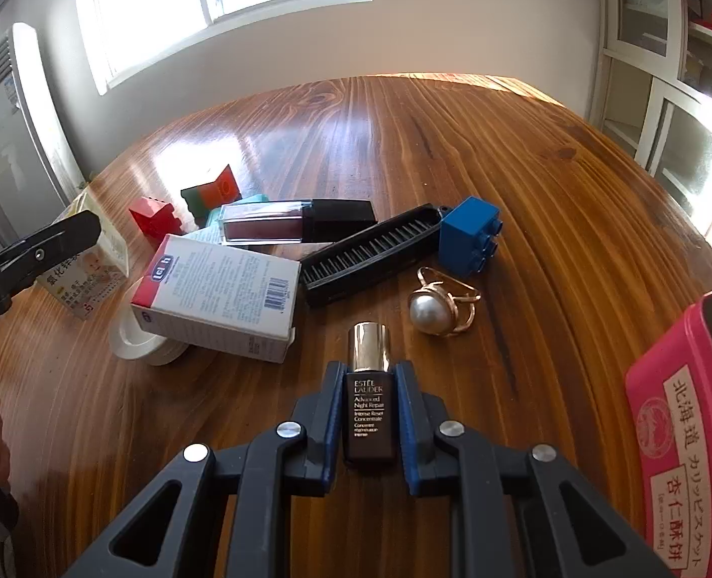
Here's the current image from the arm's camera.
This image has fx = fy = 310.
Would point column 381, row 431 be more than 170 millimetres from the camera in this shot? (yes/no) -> no
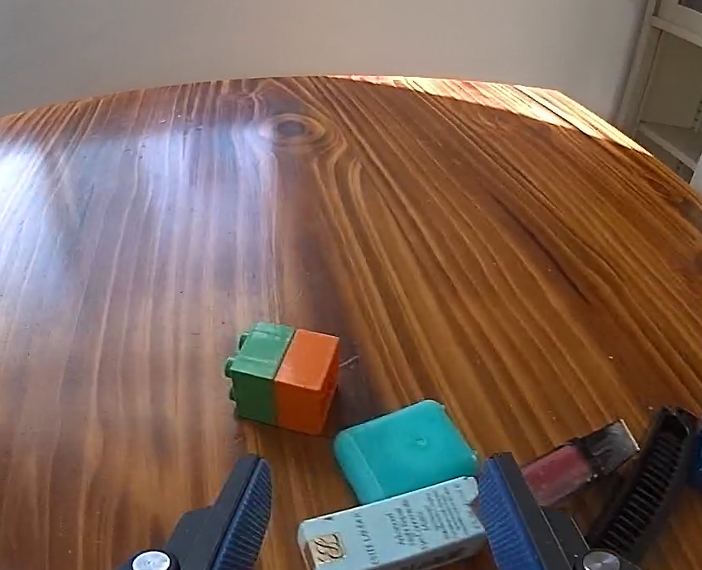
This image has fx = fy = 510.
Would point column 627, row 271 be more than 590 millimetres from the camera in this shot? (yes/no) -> no
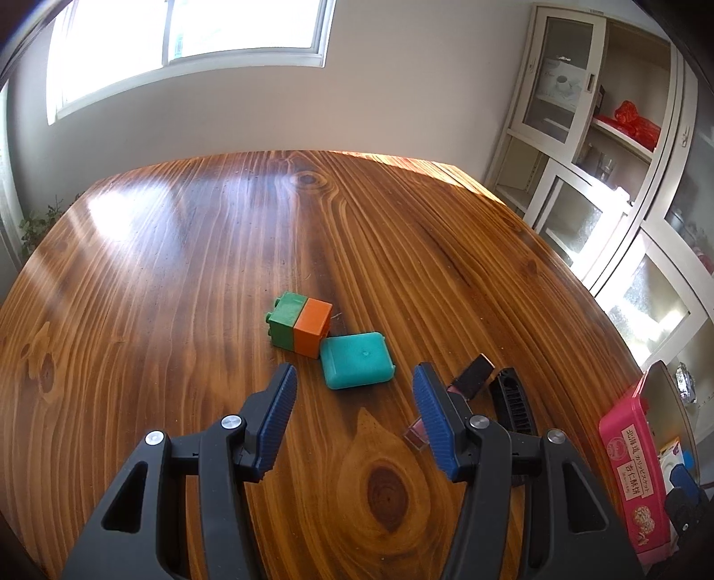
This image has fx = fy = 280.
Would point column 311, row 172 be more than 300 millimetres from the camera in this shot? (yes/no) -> yes
